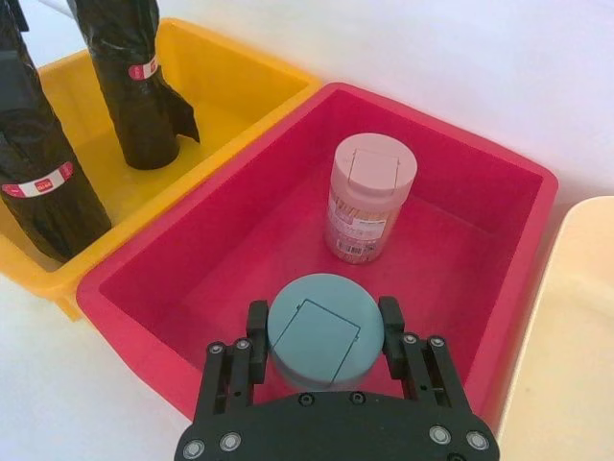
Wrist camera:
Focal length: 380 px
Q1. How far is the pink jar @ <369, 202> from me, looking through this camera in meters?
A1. 0.218 m.

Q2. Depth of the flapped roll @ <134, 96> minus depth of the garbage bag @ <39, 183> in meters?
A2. 0.062 m.

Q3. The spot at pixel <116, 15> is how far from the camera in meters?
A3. 0.222 m.

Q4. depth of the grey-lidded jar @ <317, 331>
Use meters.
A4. 0.153 m.

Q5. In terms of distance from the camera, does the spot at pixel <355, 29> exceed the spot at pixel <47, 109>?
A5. Yes.

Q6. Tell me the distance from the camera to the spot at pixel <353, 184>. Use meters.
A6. 0.215 m.

